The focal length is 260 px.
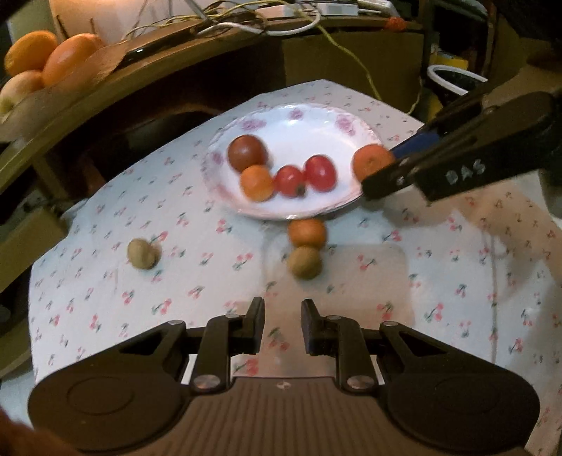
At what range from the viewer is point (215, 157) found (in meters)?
0.259

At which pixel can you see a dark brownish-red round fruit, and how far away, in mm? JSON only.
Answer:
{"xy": [247, 153], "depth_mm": 234}

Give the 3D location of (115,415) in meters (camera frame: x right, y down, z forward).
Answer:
(-0.036, 0.037, 0.039)

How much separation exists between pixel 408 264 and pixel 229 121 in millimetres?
297

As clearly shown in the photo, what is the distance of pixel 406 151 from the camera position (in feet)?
0.576

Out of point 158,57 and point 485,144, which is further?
point 158,57

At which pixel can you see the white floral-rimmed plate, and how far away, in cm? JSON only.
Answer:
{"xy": [315, 119], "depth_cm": 28.7}

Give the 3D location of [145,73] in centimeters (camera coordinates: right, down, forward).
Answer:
(-16.8, -20.9, 23.8)

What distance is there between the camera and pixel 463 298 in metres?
0.170

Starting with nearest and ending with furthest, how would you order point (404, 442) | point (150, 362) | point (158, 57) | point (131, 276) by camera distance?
1. point (404, 442)
2. point (150, 362)
3. point (131, 276)
4. point (158, 57)

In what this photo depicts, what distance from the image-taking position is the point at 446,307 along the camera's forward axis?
170mm

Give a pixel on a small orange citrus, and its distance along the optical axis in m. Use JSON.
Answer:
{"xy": [256, 182], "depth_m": 0.222}

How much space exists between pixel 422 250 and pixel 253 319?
0.520ft

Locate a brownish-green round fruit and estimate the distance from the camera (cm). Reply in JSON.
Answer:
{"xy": [304, 262], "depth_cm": 18.6}

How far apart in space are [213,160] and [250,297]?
149mm

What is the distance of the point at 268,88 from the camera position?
423 millimetres

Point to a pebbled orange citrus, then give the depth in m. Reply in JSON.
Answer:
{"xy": [371, 161], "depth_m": 0.174}

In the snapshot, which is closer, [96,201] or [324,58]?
[96,201]

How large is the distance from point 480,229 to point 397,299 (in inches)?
4.79

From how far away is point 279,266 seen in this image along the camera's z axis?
0.210 m

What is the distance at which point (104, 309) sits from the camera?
19.7cm

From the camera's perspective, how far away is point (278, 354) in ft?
0.555
